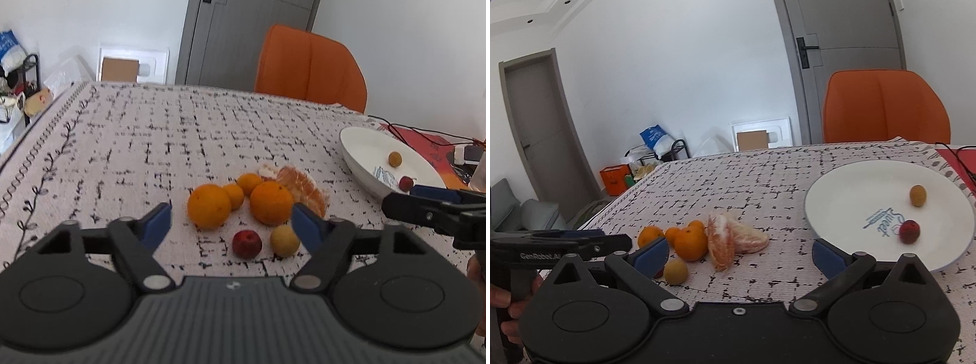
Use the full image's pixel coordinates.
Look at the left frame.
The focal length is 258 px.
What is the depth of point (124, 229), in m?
0.086
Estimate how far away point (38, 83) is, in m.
1.373
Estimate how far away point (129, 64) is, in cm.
149.8
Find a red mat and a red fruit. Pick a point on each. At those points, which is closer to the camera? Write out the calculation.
Red mat: at (422, 140), depth ≈ 62.1 cm
Red fruit: at (246, 243), depth ≈ 19.3 cm
Depths: 19.3 < 62.1
Closer to the camera: red fruit
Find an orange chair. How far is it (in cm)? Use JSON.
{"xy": [308, 67], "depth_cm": 85.1}
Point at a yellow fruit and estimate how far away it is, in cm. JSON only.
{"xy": [285, 241], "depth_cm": 20.0}
